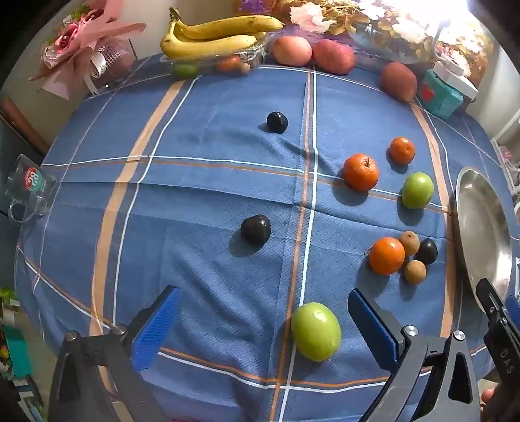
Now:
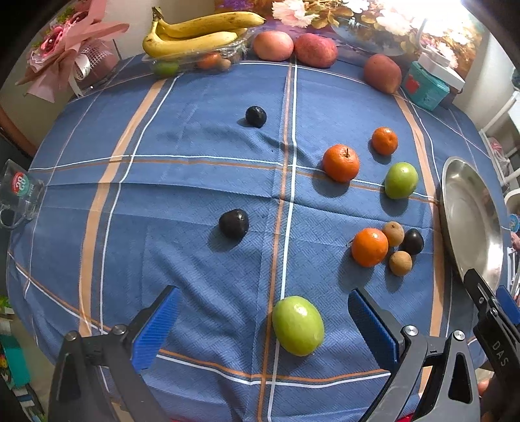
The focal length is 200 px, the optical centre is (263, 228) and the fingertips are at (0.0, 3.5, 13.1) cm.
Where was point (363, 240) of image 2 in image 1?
[381, 249]
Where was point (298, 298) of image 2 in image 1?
[317, 305]
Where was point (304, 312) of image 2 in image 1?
[323, 318]
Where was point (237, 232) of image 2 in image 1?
[258, 238]
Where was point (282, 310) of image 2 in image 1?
[302, 316]
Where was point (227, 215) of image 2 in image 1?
[250, 220]
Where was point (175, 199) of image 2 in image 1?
[195, 202]
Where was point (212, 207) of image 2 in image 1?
[233, 212]
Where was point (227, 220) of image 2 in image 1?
[250, 226]
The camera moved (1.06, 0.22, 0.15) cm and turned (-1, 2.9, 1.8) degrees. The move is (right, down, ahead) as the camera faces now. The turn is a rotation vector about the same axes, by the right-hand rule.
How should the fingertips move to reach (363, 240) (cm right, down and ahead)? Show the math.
Same point in image 1: (381, 249)
Lens distortion: too large to triangulate
Estimated depth: about 15.9 cm
Right of the camera: about 8.8 cm
Down from the camera: about 1.1 cm
From the fingertips = (right, down, depth) - fingertips = (8.8, 1.1, 15.9) - (0.0, 3.5, 13.1) = (8.8, -2.4, 2.8) cm
Between the fingers? no
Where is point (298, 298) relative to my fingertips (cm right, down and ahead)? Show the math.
Same point in image 1: (317, 305)
Lens distortion: too large to triangulate
Estimated depth: about 14.9 cm
Right of the camera: about 2.8 cm
Down from the camera: about 5.6 cm
From the fingertips = (right, down, depth) - fingertips = (2.8, 5.6, 14.9) - (0.0, 3.5, 13.1) = (2.8, 2.1, 1.8) cm
Between the fingers? no
